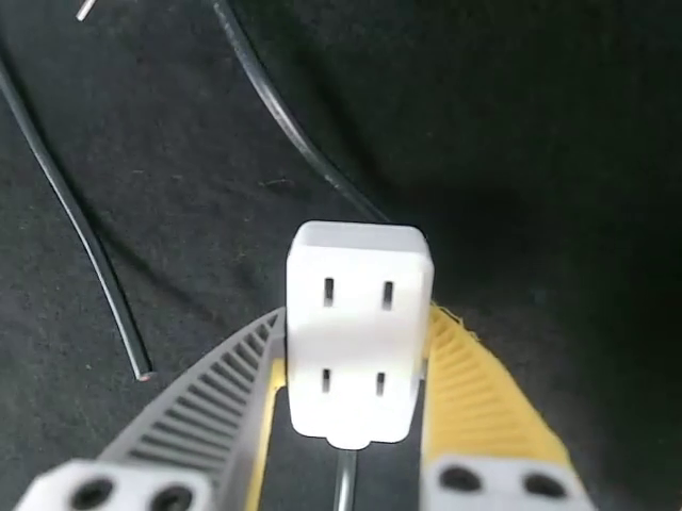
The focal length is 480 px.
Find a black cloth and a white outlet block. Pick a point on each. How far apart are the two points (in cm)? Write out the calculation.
Black cloth: at (509, 128), depth ≈ 12.0 cm
White outlet block: at (358, 277), depth ≈ 10.2 cm
Difference across the image ≈ 5.2 cm
Depth difference = 12.0 - 10.2 = 1.8 cm
Straight-line distance = √(difference across the image² + depth difference²) = √(5.2² + 1.8²) = 5.5 cm
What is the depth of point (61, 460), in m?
0.225
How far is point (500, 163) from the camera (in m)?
0.122
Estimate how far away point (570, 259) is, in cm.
12.2
